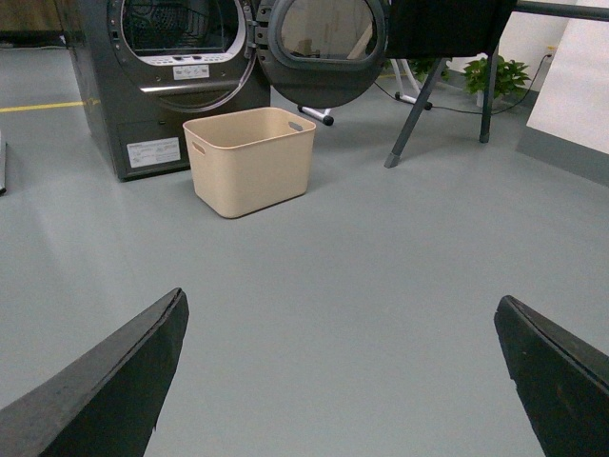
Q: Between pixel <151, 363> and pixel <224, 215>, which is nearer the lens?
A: Pixel <151, 363>.
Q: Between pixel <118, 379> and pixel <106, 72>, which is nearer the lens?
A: Pixel <118, 379>.
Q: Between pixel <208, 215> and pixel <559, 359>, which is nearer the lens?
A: Pixel <559, 359>.
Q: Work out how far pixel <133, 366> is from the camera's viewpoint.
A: 0.074 m.
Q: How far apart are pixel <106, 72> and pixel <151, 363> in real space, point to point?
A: 1.289 m.
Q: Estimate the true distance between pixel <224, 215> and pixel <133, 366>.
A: 1.135 m.
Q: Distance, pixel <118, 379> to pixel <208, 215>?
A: 1.164 m.
